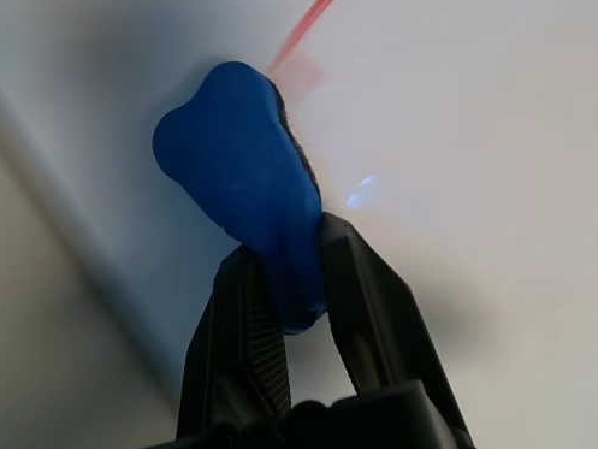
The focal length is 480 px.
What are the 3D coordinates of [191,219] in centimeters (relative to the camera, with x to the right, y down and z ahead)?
(-3.6, -0.2, 15.9)

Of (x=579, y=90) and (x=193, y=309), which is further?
(x=193, y=309)

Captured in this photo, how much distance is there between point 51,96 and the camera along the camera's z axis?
0.16 m

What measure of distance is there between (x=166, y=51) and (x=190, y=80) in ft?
0.04

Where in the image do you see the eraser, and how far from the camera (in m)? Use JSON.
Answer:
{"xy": [244, 190], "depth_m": 0.122}

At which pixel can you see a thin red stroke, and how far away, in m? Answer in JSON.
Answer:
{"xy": [315, 3], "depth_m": 0.128}

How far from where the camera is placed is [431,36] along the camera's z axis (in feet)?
0.41

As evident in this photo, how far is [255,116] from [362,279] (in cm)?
5.2

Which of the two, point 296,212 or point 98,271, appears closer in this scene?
point 296,212

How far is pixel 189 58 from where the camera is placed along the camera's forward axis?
0.464 feet

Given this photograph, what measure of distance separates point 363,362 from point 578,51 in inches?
3.67

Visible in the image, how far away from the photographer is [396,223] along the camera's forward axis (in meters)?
0.14

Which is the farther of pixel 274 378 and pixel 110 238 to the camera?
pixel 110 238

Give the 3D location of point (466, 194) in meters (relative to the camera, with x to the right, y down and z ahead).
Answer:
(0.047, -0.008, 0.134)

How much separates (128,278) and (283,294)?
0.08m

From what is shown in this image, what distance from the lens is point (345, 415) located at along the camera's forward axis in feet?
0.21

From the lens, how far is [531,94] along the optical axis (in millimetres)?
122

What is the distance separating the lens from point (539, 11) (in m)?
0.12

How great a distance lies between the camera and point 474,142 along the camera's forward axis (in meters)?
0.13
